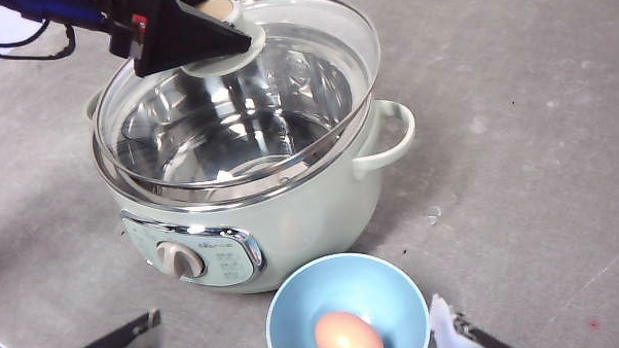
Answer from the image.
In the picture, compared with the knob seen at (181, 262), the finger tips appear lower.
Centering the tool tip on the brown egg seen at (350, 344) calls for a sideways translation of 0.037m right.
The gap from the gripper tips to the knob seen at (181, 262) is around 0.239m.
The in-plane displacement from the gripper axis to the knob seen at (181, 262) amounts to 0.092m left and 0.077m down.
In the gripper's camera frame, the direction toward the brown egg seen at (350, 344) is down.
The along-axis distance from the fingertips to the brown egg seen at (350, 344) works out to 0.181m.
